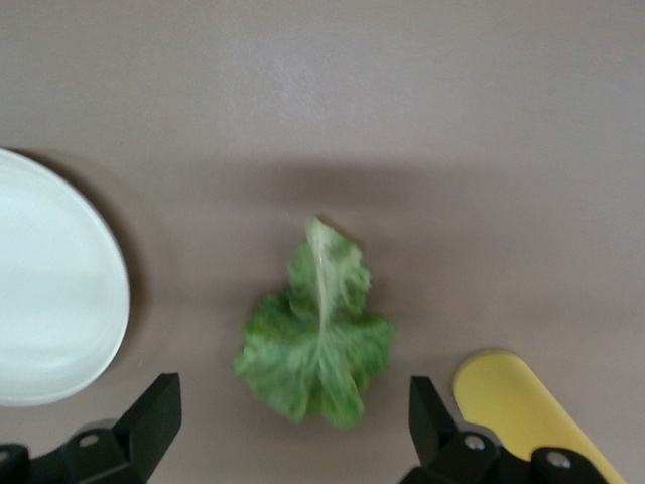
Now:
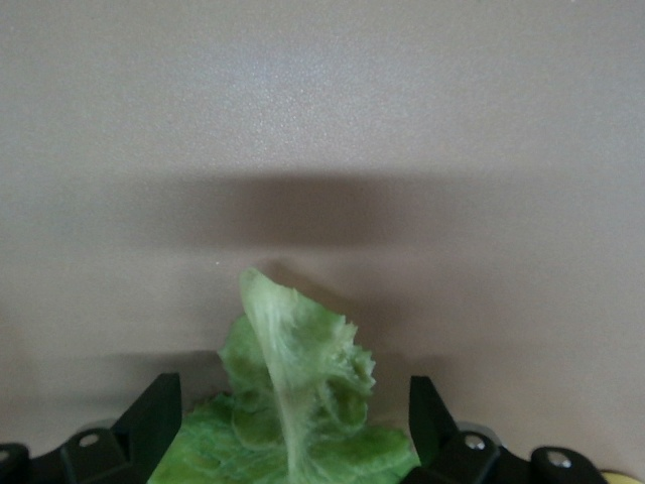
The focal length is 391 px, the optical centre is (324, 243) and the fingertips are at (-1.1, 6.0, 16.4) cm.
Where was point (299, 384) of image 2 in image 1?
[330, 280]
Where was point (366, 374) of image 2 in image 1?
[365, 280]
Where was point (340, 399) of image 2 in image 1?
[350, 292]
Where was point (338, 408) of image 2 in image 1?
[348, 296]
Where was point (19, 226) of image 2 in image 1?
[178, 185]
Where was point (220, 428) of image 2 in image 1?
[281, 307]
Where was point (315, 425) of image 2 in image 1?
[336, 304]
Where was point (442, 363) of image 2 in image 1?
[409, 279]
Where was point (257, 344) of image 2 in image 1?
[310, 257]
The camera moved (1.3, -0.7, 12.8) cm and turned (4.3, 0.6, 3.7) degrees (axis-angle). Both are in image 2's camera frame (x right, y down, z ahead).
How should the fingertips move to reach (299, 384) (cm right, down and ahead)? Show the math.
Match in image 1: (330, 280)
Lens distortion: small
With the camera's turn undone = (330, 280) rotated by (-4.3, -0.6, -3.7) degrees = (329, 310)
Parallax in y = 310 - 384 = -74 px
Pixels from centre = 310 - 243 = 67 px
Depth = (focal length × move down - pixels from centre × move ahead) / parallax = (391 × (-0.7) - 67 × 12.8) / (-74) = (-273.7 - 857.6) / (-74) = -1131.3 / (-74) = 15.3 cm
Right of the camera = (x - centre x) × depth / focal length = (299 - 324) × 15.3 / 391 = -1.0 cm
Down from the camera = (y - centre y) × depth / focal length = (384 - 243) × 15.3 / 391 = 5.5 cm
Offset = (right, down, depth) - fingertips = (-1.0, 5.5, 15.3) - (-1.1, 6.0, 16.4) = (0.1, -0.5, -1.1) cm
Would closing now pinch that exact spot? yes
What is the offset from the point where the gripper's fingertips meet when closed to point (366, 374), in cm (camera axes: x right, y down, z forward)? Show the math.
Match in image 1: (365, 280)
Lens distortion: small
With the camera's turn undone = (365, 280) rotated by (-4.3, -0.6, -3.7) degrees = (365, 307)
Parallax in y = 307 - 374 = -67 px
Pixels from centre = 307 - 243 = 64 px
Depth = (focal length × move down - pixels from centre × move ahead) / parallax = (391 × (-0.7) - 64 × 12.8) / (-67) = (-273.7 - 819.2) / (-67) = -1092.9 / (-67) = 16.3 cm
Right of the camera = (x - centre x) × depth / focal length = (366 - 324) × 16.3 / 391 = 1.8 cm
Down from the camera = (y - centre y) × depth / focal length = (374 - 243) × 16.3 / 391 = 5.5 cm
Offset = (right, down, depth) - fingertips = (1.8, 5.5, 16.3) - (-1.1, 6.0, 16.4) = (2.9, -0.5, -0.1) cm
Would closing now pinch that exact spot? maybe
